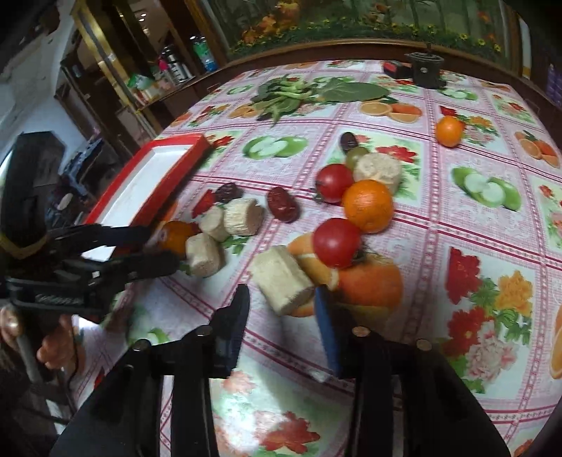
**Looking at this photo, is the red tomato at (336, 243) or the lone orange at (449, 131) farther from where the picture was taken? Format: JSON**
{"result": "lone orange"}

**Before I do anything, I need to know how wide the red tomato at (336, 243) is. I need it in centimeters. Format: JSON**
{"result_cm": 3.0}

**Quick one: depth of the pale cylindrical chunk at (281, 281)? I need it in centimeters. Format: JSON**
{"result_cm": 11.4}

